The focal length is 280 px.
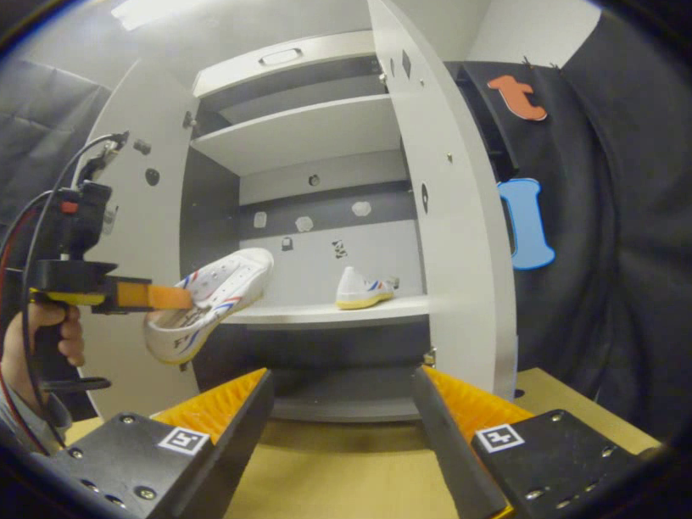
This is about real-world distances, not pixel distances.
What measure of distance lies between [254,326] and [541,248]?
921mm

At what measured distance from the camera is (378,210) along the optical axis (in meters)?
0.732

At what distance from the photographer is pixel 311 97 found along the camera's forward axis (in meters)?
0.633

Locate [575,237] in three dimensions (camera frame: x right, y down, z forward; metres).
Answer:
(0.756, -0.081, 0.662)

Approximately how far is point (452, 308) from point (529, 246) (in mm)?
644

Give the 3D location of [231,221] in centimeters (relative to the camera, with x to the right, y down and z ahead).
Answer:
(-33.9, -12.7, 75.2)

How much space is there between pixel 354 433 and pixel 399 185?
73.9 cm

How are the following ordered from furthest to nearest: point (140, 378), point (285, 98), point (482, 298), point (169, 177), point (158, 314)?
point (285, 98) → point (169, 177) → point (140, 378) → point (158, 314) → point (482, 298)

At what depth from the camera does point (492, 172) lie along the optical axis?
15.5cm

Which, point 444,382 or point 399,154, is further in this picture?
point 399,154

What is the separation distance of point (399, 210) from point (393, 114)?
0.296 meters

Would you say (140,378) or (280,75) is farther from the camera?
(280,75)

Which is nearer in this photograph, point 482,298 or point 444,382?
point 444,382

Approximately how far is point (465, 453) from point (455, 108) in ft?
0.743

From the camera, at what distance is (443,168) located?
0.225 meters

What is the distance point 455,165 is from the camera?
0.189 m

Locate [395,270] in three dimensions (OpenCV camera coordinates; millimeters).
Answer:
(134, 33, 726)

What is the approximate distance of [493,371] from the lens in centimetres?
14.8

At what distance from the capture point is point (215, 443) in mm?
67

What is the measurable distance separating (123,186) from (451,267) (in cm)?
52.8

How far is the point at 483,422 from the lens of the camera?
0.081 meters

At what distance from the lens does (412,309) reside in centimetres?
42.5

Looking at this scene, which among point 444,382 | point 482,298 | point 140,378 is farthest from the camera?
point 140,378
